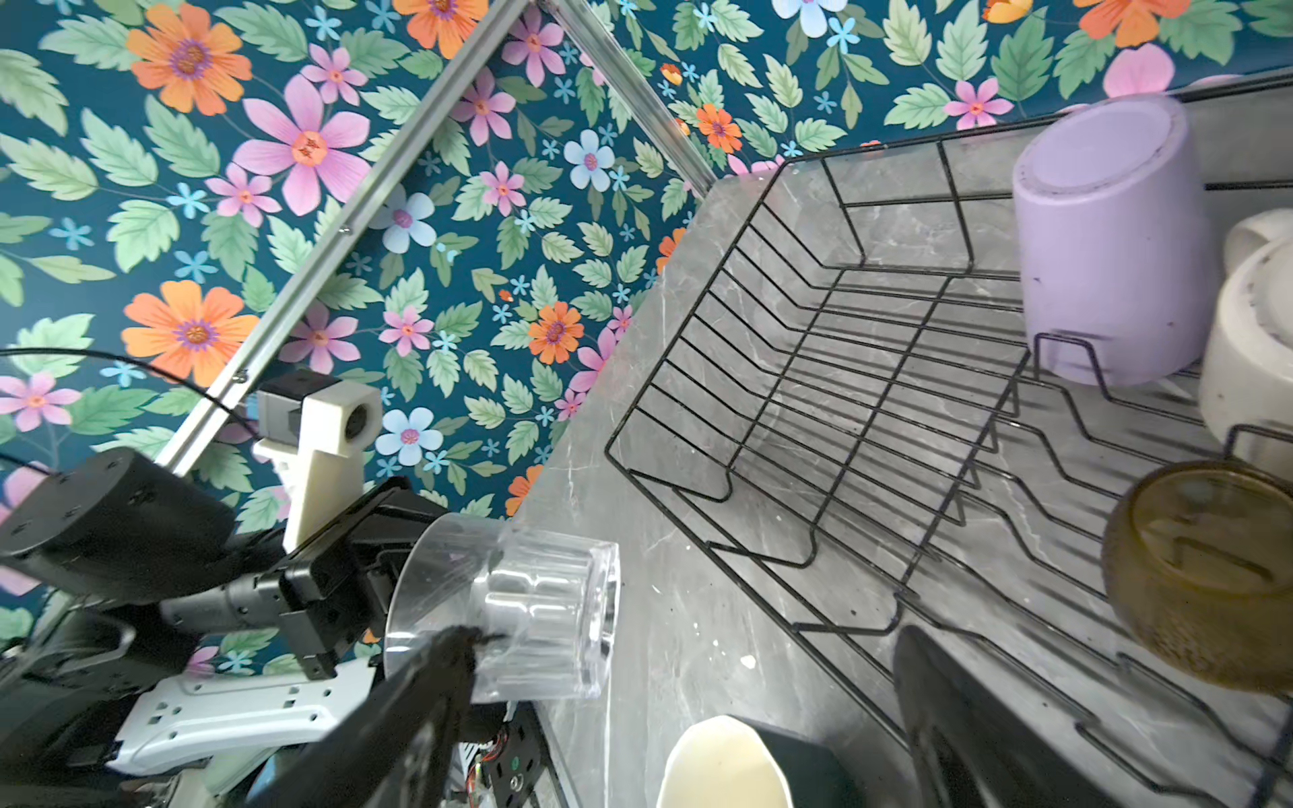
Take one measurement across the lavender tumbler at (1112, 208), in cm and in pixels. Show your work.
Real span ≈ 14.4 cm
Edges: (1099, 103), (1135, 383)
Span in the image = √((1135 − 1099)² + (383 − 103)²) = 282 px
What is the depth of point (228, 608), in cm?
26.1
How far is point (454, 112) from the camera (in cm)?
64.7
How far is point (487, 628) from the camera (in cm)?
19.7
